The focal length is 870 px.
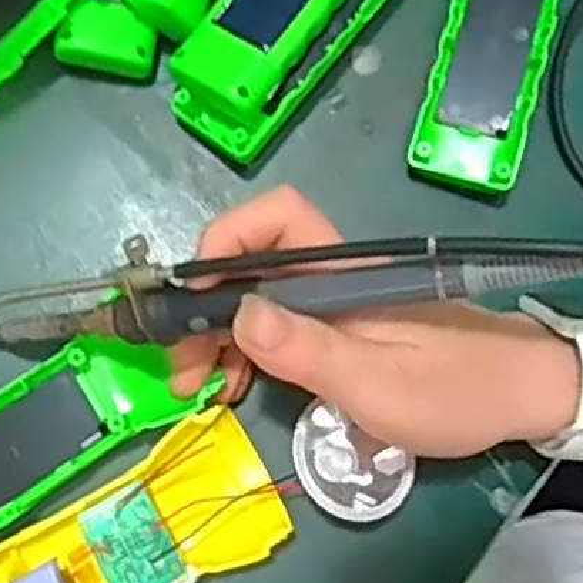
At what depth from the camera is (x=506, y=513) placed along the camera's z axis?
0.352 meters

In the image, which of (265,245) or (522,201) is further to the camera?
(522,201)

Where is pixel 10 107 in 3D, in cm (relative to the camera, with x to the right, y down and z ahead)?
(-12.1, -7.9, 36.2)

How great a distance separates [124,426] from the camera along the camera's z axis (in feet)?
1.063

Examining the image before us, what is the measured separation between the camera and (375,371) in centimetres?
27.6

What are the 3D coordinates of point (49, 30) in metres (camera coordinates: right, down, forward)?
(-0.098, -0.105, 0.335)

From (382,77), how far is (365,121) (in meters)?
0.022

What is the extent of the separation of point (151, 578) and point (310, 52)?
20.8 cm

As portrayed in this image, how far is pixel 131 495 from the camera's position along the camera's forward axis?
31.5 cm

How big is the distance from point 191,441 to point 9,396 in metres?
0.071

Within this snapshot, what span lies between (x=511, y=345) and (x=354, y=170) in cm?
10.4

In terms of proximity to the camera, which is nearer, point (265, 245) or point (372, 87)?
point (265, 245)

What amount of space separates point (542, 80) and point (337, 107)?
8.5cm

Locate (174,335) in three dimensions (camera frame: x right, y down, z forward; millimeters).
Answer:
(-39, 14, 293)

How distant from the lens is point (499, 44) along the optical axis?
0.370 meters

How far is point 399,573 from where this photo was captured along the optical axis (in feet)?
1.131

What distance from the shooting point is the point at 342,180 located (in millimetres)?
367

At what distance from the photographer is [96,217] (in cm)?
35.5

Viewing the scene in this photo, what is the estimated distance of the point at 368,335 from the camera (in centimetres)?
28.4
